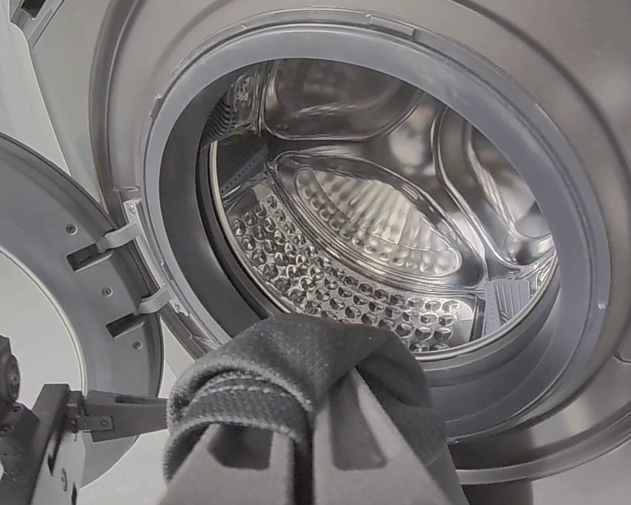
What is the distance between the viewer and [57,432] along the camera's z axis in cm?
13.4

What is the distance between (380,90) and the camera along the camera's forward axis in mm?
410

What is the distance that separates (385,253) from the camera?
21.96 inches

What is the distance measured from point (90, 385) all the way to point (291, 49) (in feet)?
1.21

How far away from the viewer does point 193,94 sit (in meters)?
0.18

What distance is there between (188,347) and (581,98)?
1.335ft

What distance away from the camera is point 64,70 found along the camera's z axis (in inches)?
9.04

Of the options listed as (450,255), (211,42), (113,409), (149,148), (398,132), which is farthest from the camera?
(450,255)

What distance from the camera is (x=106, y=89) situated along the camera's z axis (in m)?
0.22

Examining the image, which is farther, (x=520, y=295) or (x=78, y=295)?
(x=520, y=295)

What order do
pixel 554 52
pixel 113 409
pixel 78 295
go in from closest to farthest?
pixel 554 52
pixel 113 409
pixel 78 295

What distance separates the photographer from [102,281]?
0.939ft

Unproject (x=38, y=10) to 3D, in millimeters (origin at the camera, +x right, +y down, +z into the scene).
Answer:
(-270, -213, 206)

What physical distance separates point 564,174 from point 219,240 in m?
0.31

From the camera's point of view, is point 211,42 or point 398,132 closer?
point 211,42

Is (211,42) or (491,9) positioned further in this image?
(211,42)

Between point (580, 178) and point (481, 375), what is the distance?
0.668ft

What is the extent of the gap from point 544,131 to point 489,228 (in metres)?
0.38

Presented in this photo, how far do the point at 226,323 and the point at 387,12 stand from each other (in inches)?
11.86

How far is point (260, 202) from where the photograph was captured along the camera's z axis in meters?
0.55

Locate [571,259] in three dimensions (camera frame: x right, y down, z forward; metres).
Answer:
(0.113, 0.009, 0.134)

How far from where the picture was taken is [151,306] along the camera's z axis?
327mm

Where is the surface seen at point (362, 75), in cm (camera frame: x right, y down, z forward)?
(6.6, -23.4, 41.1)
